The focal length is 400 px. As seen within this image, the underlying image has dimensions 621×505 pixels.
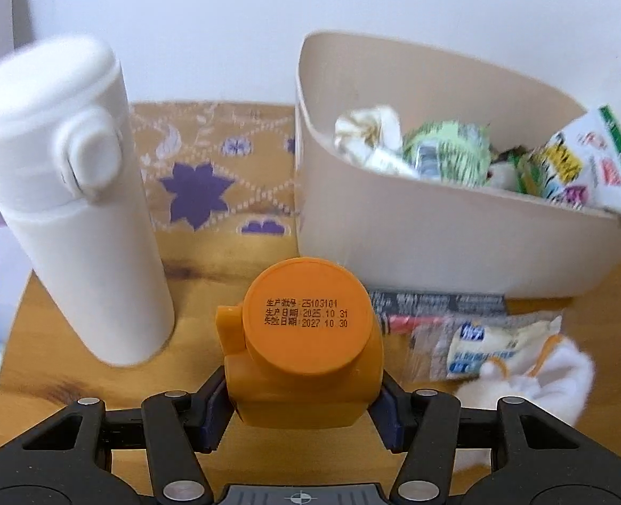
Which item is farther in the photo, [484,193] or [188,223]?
[188,223]

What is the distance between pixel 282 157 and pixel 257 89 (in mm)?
117

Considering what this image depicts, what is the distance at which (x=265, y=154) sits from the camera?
37.0 centimetres

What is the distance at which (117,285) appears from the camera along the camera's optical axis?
174mm

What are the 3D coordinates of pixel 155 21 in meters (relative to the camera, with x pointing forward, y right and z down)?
(0.353, -0.164, -0.253)

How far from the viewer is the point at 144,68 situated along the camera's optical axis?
0.398m

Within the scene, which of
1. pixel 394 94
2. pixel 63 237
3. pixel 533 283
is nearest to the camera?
pixel 63 237

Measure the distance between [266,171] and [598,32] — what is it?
0.415 meters

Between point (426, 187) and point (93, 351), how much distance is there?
214mm

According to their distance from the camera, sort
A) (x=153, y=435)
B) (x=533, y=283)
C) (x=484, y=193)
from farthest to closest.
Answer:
(x=533, y=283) → (x=484, y=193) → (x=153, y=435)

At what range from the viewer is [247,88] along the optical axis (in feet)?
1.401

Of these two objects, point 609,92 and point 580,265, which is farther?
point 609,92

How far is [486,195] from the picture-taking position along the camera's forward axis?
18.8 cm

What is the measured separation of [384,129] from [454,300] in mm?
159

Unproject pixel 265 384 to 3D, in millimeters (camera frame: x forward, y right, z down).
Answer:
(101, -12, 35)

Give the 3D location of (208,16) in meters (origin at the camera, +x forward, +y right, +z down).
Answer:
(0.356, -0.105, -0.251)

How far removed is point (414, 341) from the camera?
24.7 cm

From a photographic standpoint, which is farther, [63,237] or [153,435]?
[63,237]

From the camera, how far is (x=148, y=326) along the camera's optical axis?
8.30 inches

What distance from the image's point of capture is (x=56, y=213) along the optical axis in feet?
0.426

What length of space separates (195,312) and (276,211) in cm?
11.1

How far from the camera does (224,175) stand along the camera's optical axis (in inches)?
13.49

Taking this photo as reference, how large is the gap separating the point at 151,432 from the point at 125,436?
0.014 m
